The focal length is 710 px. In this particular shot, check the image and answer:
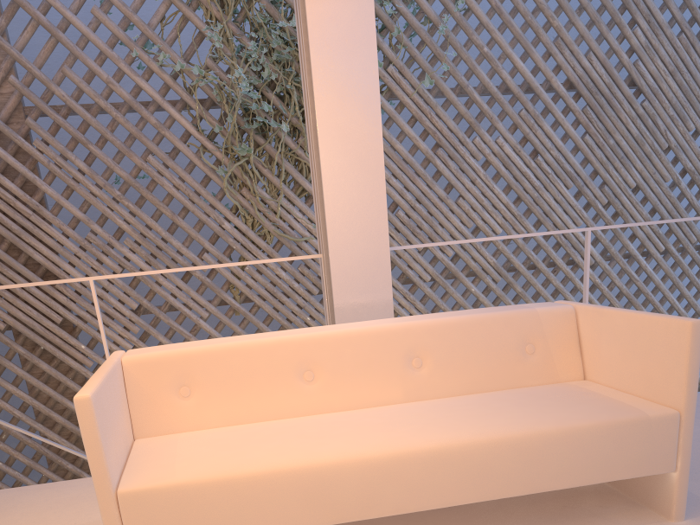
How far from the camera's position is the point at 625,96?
3899mm

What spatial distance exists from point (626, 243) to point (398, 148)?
4.28ft

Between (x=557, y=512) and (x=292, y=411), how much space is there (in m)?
0.55

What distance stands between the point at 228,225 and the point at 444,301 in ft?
3.60

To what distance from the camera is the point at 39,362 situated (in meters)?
3.07

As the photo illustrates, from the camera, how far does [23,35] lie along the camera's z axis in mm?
3164

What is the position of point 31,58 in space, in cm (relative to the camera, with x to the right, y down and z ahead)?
(-173, -102, 454)

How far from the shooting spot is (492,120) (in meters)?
3.68

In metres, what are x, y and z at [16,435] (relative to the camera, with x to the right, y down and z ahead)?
(-1.44, 0.71, 3.04)

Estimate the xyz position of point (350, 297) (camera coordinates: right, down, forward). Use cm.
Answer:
(0, 9, 184)

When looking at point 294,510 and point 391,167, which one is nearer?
point 294,510

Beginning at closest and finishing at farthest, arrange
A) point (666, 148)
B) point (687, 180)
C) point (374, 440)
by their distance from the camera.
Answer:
point (374, 440), point (666, 148), point (687, 180)

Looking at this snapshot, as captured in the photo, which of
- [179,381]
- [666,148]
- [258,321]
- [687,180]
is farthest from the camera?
[687,180]

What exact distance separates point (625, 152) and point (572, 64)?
1.60 feet

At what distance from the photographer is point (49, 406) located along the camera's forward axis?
3134mm

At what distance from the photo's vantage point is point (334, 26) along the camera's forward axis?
1.82 metres

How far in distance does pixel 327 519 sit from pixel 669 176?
3424mm

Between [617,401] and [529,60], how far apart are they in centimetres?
410

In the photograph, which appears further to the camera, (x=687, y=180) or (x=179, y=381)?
(x=687, y=180)

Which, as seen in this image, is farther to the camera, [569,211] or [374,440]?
[569,211]

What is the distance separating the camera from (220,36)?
10.9ft

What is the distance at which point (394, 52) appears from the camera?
357cm

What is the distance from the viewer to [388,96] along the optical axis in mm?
3600
